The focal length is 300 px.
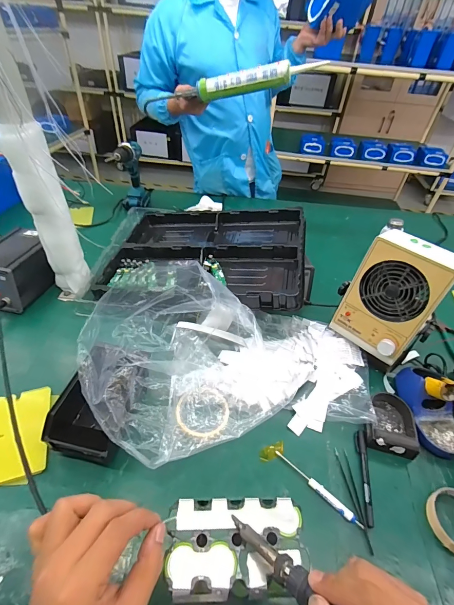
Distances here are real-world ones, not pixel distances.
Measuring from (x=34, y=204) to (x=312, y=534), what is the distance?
734mm

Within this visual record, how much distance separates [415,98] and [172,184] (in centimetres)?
194.1

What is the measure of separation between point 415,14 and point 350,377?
8.578ft

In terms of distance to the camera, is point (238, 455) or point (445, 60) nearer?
point (238, 455)

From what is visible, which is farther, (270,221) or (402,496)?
(270,221)

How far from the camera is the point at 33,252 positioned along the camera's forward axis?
0.673 m

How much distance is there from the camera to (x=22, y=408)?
49.4 cm

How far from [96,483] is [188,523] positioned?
8.29 inches

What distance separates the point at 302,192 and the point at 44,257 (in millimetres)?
2432

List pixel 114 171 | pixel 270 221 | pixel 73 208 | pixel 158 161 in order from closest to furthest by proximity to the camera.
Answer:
pixel 270 221, pixel 73 208, pixel 114 171, pixel 158 161

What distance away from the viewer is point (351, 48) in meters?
2.069

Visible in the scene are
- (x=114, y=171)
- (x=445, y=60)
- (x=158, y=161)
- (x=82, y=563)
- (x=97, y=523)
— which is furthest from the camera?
(x=158, y=161)

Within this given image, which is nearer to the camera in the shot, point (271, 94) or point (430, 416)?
point (430, 416)

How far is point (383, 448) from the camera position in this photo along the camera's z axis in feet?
1.604

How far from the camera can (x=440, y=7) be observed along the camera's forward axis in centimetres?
187.7

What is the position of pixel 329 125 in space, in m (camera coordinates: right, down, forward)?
(0.817, -1.415, 2.382)

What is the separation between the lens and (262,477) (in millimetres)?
459

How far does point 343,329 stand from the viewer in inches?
24.21

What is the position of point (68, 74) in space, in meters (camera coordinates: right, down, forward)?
(-0.948, -1.362, 1.782)

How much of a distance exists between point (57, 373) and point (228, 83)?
78.8cm

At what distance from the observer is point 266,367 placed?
0.580m

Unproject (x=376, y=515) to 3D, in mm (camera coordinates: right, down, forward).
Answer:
(215, 305, 428)

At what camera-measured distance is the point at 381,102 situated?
88.62 inches
